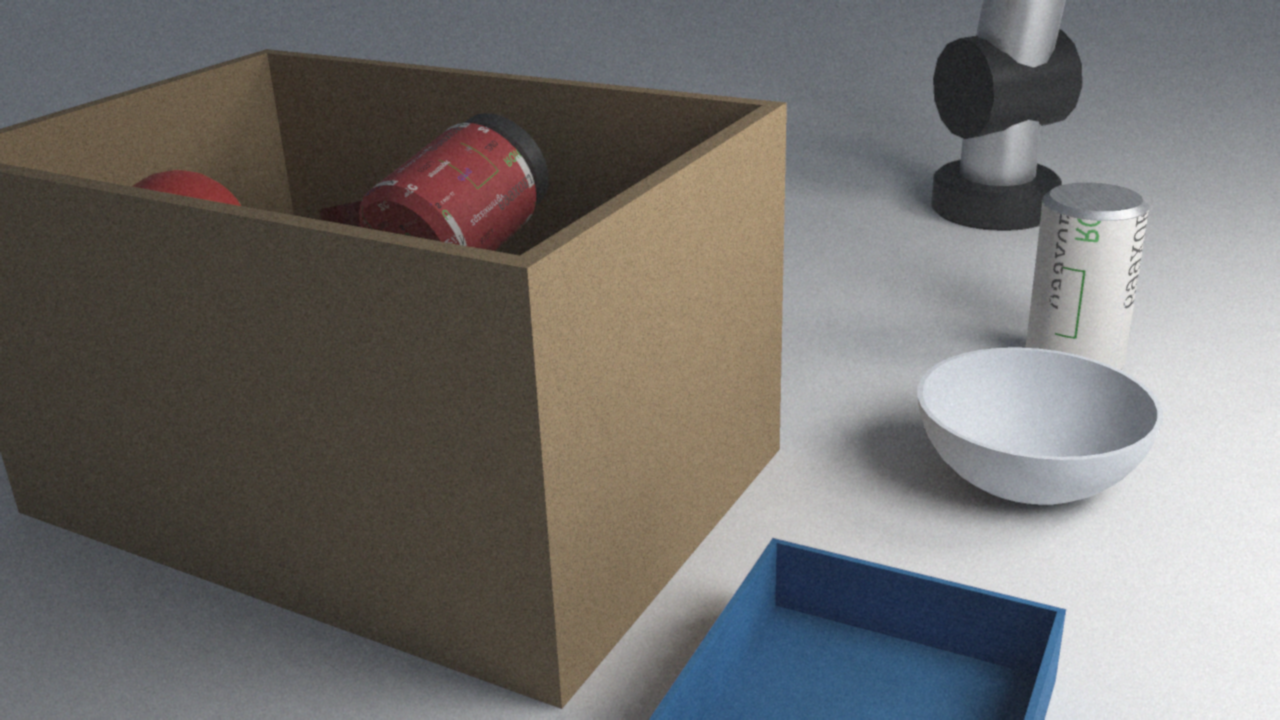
Estimate how far from the lens the point at <1026, 76> is.

About 41.5 in from the camera.

Estimate how far from the lens the can at <1087, 270> is.

About 31.8 in from the camera.

Estimate how far from the lens the bowl at <1037, 422> is.

About 30.5 in from the camera.

Estimate how far from the lens the jar at <463, 186> is.

About 26.1 in from the camera.

Estimate how far from the lens the point at <766, 298> is.

About 28.0 in from the camera.

Estimate how far from the lens the point at <248, 425> is.

About 23.7 in from the camera.

